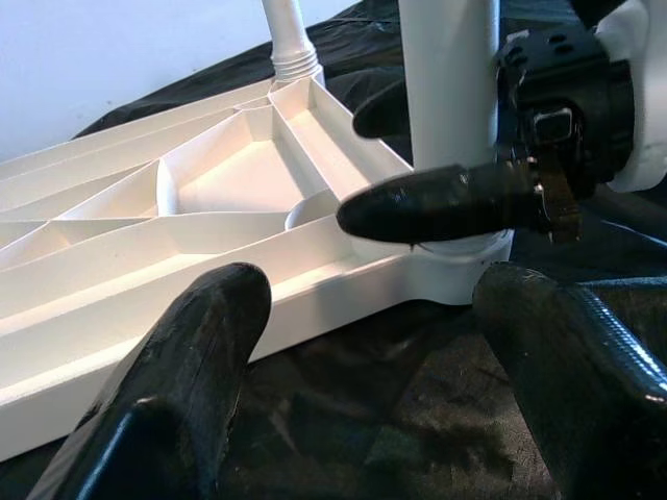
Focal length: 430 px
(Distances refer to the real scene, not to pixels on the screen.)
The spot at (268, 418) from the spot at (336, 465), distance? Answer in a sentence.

The distance is about 39 millimetres.

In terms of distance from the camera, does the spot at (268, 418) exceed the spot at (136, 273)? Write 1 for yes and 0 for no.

0

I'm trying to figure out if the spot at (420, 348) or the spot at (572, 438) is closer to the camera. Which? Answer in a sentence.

The spot at (572, 438) is closer.

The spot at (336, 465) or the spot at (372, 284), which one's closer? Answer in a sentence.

The spot at (336, 465) sits closer.

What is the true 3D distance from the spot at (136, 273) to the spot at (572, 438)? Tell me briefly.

Around 269 millimetres.

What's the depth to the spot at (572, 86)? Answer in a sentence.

It's about 139 millimetres away.

